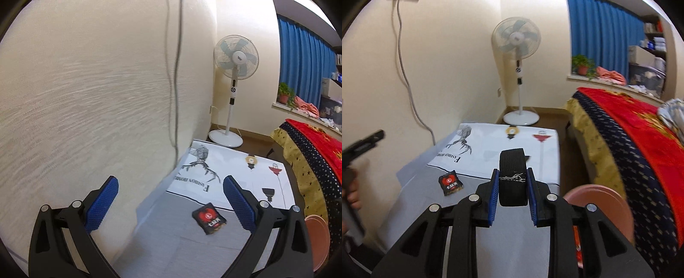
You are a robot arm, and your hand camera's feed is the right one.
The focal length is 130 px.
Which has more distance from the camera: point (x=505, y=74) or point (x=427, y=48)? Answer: point (x=505, y=74)
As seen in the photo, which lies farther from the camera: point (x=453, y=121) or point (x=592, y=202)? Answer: point (x=453, y=121)
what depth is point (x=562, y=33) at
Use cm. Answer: 105.0
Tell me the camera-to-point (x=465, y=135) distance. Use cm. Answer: 61.3
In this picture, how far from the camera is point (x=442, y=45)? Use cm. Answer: 42.2
